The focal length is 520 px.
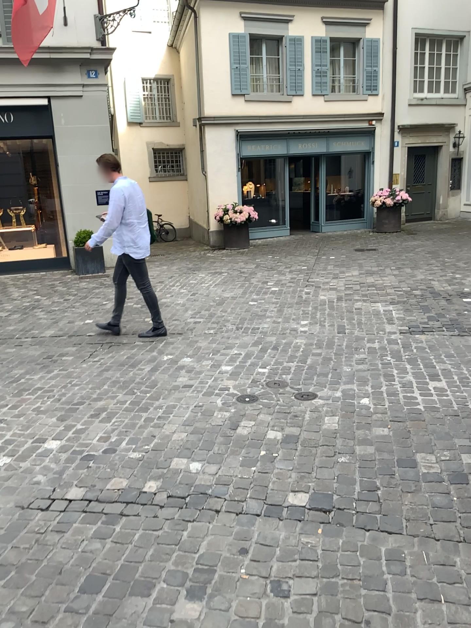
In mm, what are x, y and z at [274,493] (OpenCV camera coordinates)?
(206, 952, 2678)

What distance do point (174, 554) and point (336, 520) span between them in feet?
2.51

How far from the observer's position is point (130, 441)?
326 cm

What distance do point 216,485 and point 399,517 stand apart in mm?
930

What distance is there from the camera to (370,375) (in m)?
4.06

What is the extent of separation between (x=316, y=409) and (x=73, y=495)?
64.2 inches

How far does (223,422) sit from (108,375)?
4.44 ft

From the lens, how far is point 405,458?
290 centimetres

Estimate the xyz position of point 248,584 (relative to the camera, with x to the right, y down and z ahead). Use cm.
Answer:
(5, 110, 207)

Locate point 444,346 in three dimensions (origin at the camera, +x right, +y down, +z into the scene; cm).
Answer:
(185, 34, 462)

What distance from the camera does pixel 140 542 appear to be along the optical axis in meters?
2.36

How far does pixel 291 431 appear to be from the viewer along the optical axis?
3.26 meters

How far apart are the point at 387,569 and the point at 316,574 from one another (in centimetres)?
29

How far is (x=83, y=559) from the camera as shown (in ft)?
7.41

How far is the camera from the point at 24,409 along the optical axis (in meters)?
3.79

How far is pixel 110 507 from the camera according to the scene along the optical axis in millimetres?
2629

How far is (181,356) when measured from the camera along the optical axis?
476 centimetres
